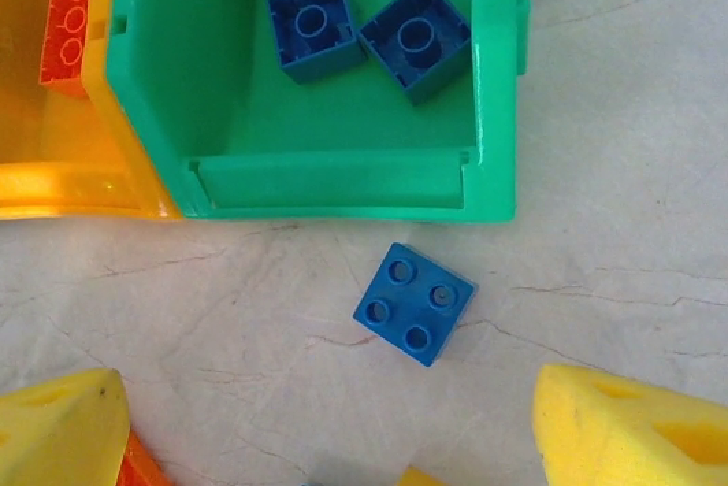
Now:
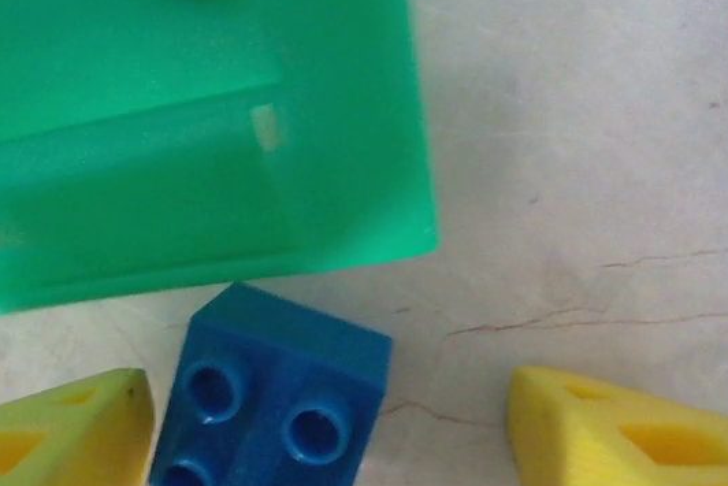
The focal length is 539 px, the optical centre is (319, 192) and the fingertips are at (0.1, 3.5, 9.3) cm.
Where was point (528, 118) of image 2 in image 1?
[568, 192]
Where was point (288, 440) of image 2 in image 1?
[431, 300]
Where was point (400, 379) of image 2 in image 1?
[483, 307]
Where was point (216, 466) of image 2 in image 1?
[392, 307]
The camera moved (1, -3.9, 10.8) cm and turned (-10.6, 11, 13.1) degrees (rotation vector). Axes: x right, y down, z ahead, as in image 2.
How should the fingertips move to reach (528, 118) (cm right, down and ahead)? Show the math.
Match in image 1: (568, 192)
Lens distortion: small
Corrected for the turn = (568, 192) rotated by (10.6, -11, -13.1) degrees = (439, 52)
Shift in x = 439 - 528 = -89 px
Pixels from centre = 439 - 319 = 120 px
Depth = (focal length · move right - pixels from centre · move ahead) / shift = (539 · 1 - 120 · 10.8) / (-89) = (539 - 1296) / (-89) = -757 / (-89) = 8.5 cm
Right of the camera = (x - centre x) · depth / focal length = (528 - 319) · 8.5 / 539 = 3.3 cm
Down from the camera = (y - centre y) · depth / focal length = (118 - 192) · 8.5 / 539 = -1.2 cm
Offset = (right, down, depth) - fingertips = (3.3, -1.2, 8.5) - (0.1, 3.5, 9.3) = (3.2, -4.7, -0.8) cm
Would the fingertips close on that exact spot? no
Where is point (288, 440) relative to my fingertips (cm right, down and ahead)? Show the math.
Match in image 1: (431, 300)
Lens distortion: small
Corrected for the turn = (431, 300) rotated by (10.6, -11, -13.1) degrees = (335, 183)
Shift in y = 183 - 440 = -257 px
Pixels from centre = 183 - 192 = -9 px
Depth = (focal length · move down - pixels from centre · move ahead) / shift = (539 · (-3.9) - (-9) · 10.8) / (-257) = (-2102.1 - (-97.2)) / (-257) = -2004.9 / (-257) = 7.8 cm
Right of the camera = (x - centre x) · depth / focal length = (288 - 319) · 7.8 / 539 = -0.4 cm
Down from the camera = (y - centre y) · depth / focal length = (440 - 192) · 7.8 / 539 = 3.6 cm
Offset = (right, down, depth) - fingertips = (-0.4, 3.6, 7.8) - (0.1, 3.5, 9.3) = (-0.5, 0.1, -1.5) cm
Would the fingertips close on that exact spot? yes
